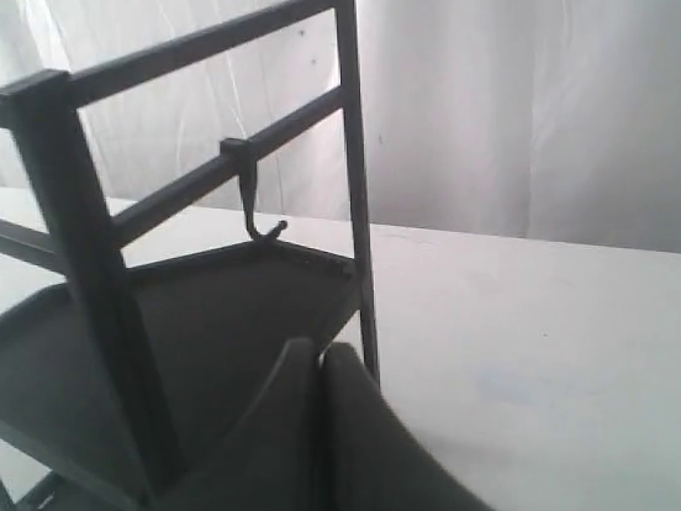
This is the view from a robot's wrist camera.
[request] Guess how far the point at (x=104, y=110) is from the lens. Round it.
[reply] 40 in
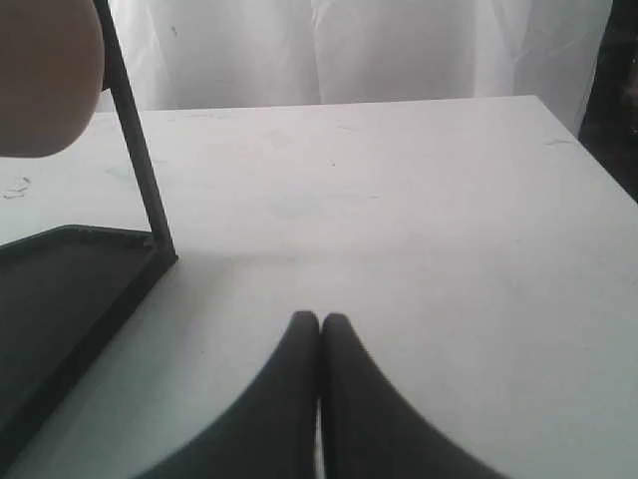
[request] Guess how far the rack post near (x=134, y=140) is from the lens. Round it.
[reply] 14 in
